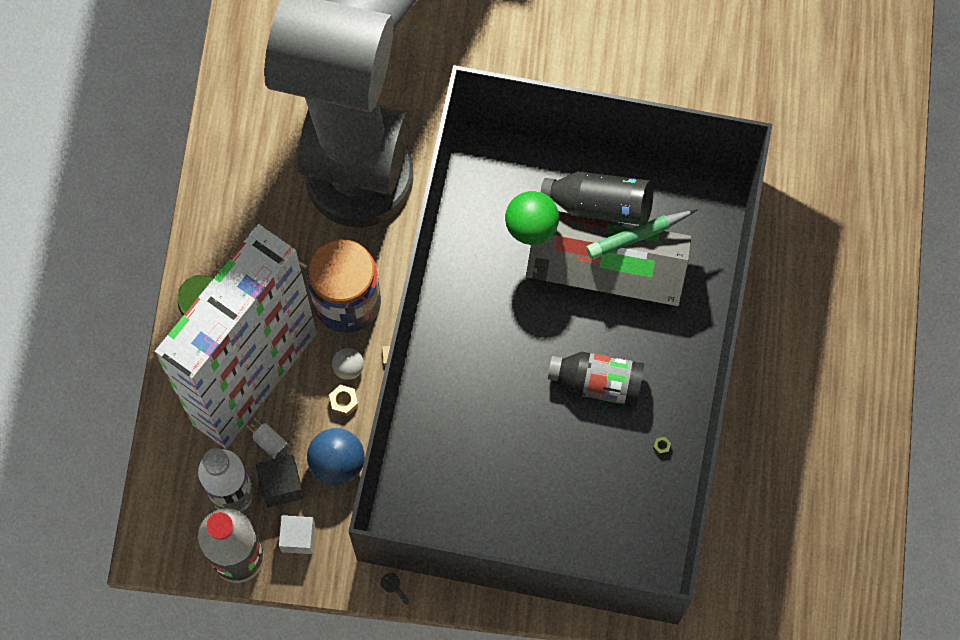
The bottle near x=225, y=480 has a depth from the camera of 2.34 m.
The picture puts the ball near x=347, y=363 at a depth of 2.49 m.
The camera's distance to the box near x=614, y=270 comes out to 2.49 m.
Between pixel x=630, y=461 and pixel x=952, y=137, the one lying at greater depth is pixel x=952, y=137.
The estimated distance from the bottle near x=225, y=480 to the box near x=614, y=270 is 0.55 m.
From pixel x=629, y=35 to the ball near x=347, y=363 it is 0.60 m.
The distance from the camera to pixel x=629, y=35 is 2.67 m.
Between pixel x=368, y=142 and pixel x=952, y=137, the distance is 1.43 m.
